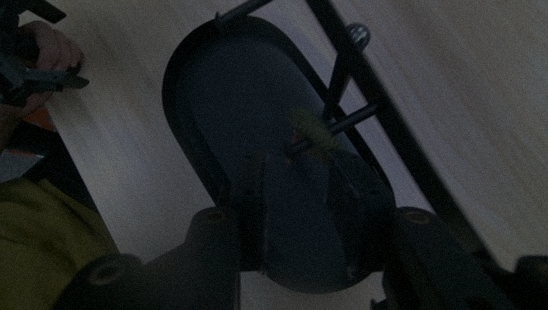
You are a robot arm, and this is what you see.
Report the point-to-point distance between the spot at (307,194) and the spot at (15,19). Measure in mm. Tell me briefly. Straight line: 316 millimetres.
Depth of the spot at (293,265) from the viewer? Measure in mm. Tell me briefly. It's roughly 293 millimetres from the lens.
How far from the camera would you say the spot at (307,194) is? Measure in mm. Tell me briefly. 296 millimetres, roughly.
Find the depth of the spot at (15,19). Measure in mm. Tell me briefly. Maybe 252 millimetres.
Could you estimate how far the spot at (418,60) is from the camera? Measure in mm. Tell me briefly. That's 291 millimetres.
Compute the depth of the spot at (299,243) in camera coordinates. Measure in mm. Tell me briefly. It's roughly 295 millimetres from the lens.
